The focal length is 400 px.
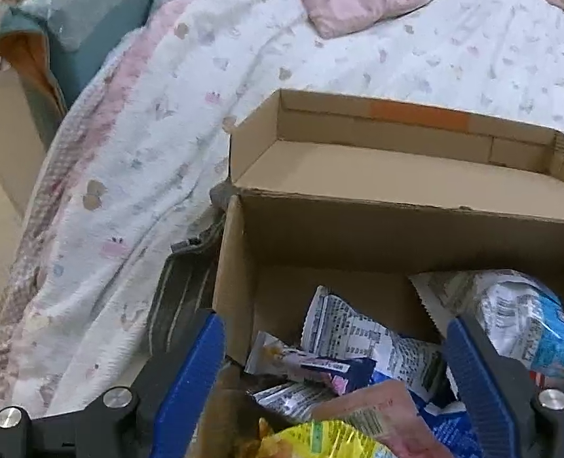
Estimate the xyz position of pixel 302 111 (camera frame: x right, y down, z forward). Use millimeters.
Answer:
(18, -108, 363)

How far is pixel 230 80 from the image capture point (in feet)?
1.544

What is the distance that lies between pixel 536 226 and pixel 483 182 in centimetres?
7.5

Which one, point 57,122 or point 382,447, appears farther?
point 57,122

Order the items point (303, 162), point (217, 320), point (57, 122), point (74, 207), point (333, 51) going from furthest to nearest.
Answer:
point (333, 51) → point (57, 122) → point (74, 207) → point (303, 162) → point (217, 320)

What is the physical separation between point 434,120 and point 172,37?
310 mm

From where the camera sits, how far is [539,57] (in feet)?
1.875

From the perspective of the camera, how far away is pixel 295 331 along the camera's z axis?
277 millimetres

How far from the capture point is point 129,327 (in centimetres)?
30.5

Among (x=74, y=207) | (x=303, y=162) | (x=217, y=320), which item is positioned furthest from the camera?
(x=74, y=207)

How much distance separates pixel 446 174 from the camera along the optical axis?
281 mm

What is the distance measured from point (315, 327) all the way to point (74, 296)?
20.8 centimetres

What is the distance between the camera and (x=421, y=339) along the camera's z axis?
26.7 centimetres

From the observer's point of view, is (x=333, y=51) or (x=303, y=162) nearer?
(x=303, y=162)

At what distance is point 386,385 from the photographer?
185 mm

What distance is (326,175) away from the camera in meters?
0.244

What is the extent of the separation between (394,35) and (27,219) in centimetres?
61.0

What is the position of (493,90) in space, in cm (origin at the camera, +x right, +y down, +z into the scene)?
(30.8, -20.5, 51.2)

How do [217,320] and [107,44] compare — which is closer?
[217,320]

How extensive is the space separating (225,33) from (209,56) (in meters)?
0.067

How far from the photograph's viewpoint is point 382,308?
0.919 ft

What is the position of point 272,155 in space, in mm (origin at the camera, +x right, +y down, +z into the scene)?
(-7, -55, 300)

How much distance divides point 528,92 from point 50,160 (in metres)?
0.642
